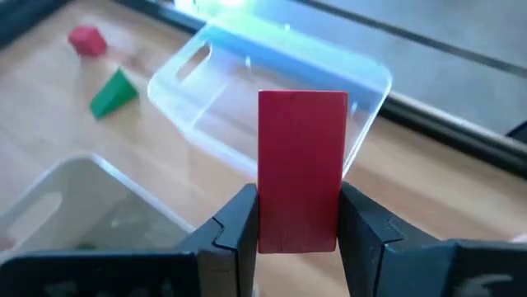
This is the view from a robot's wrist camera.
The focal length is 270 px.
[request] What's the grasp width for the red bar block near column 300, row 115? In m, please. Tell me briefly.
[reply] It measures about 0.029 m.
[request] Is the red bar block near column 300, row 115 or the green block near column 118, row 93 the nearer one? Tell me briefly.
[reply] The red bar block is the nearer one.
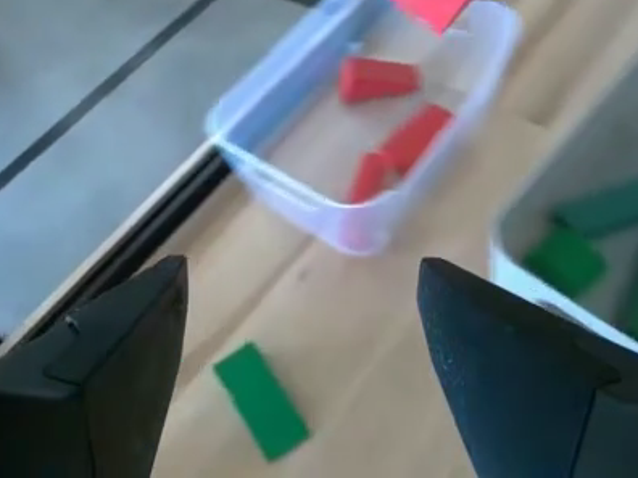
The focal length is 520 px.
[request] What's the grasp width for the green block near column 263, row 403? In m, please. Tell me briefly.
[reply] It measures about 0.031 m.
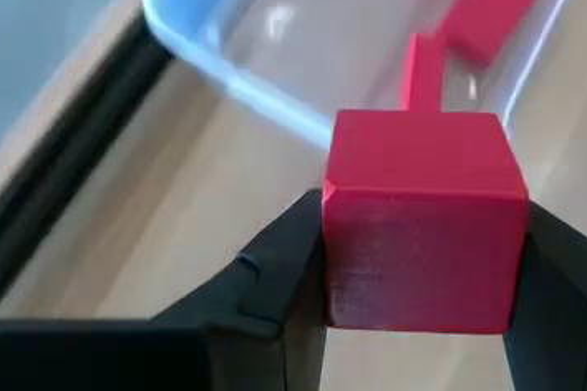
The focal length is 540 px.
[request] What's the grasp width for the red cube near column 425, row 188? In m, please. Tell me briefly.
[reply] It measures about 0.031 m.
